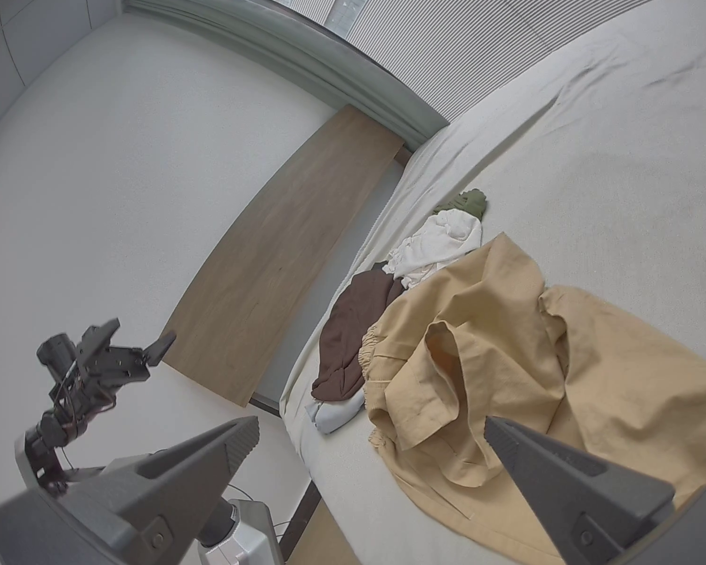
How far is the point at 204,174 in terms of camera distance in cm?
91.2

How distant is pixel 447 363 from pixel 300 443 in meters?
0.495

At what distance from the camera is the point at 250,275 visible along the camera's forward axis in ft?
2.867

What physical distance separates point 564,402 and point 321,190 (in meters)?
1.074

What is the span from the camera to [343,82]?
1.055 meters

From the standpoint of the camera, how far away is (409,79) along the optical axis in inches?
40.63

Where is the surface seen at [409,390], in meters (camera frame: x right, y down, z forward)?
(0.051, 0.099, 0.208)

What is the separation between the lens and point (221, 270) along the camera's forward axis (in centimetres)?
84.2

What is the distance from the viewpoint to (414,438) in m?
0.184

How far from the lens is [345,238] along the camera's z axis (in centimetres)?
107.8

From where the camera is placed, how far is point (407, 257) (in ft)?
1.571

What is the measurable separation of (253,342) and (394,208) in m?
0.726

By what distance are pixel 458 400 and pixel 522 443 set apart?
137mm

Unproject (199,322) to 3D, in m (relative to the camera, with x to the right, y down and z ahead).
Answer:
(-0.545, 0.135, 0.781)

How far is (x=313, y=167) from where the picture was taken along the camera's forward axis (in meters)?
1.052

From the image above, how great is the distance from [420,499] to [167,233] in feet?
3.594

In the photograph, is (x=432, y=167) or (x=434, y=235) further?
(x=432, y=167)

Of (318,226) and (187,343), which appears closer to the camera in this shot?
(187,343)

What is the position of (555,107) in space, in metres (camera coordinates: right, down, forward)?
(0.424, -0.388, 0.354)

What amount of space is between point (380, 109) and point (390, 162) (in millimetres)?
296

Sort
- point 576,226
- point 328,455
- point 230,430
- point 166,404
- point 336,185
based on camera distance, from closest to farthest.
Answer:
point 230,430 < point 576,226 < point 328,455 < point 166,404 < point 336,185

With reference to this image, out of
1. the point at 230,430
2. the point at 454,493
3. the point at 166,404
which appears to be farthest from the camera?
the point at 166,404

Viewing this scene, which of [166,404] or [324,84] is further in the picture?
[324,84]
